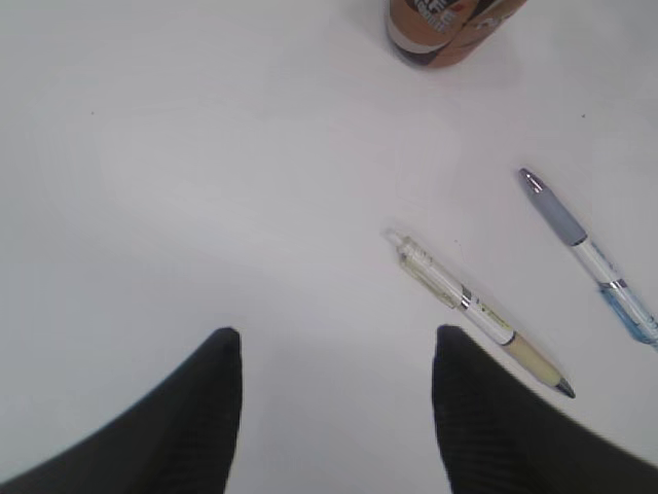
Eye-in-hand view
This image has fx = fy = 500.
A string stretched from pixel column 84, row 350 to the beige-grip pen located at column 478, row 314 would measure 8 inches.
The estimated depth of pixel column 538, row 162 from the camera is 12 inches.
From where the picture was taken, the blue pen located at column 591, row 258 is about 12 inches away.
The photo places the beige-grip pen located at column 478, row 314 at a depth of 11 inches.
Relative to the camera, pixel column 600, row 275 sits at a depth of 12 inches.
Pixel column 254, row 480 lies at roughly 11 inches from the camera.
